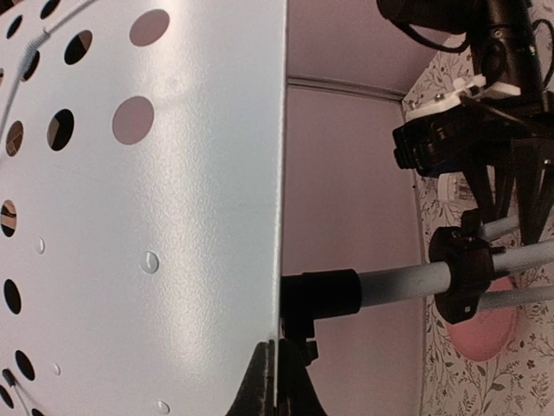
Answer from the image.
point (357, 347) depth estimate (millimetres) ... 626
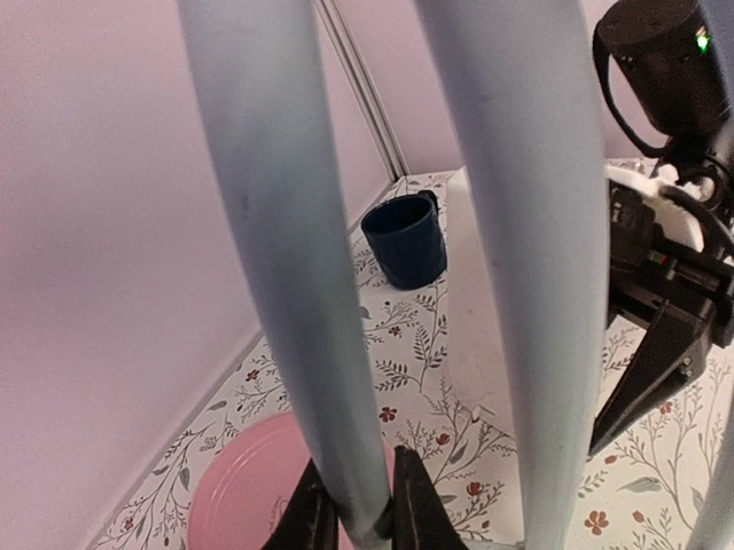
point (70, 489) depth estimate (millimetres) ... 309
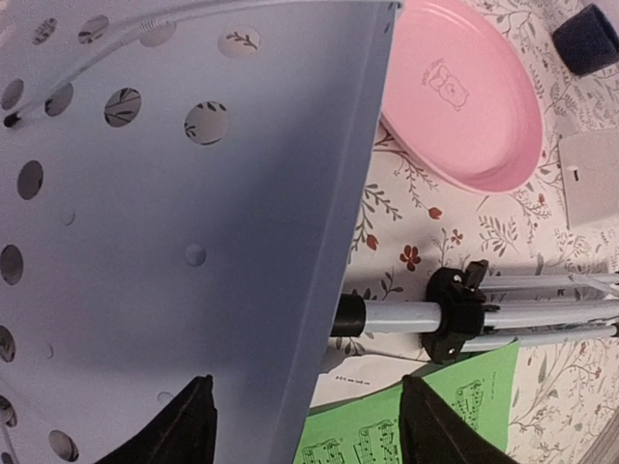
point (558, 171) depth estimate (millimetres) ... 283
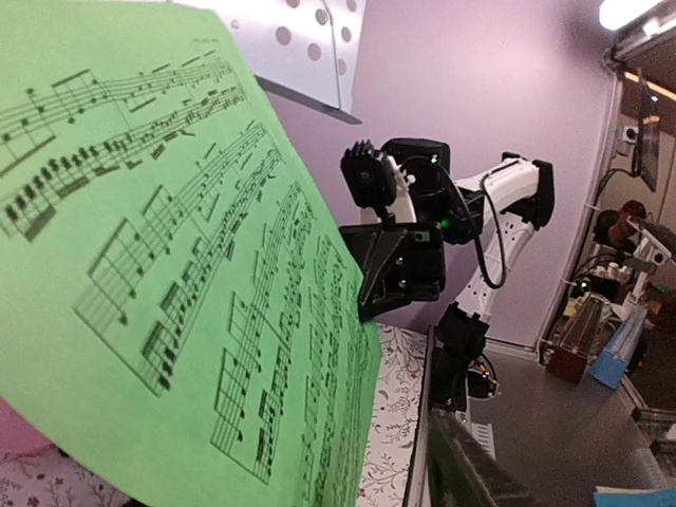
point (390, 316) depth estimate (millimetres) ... 871
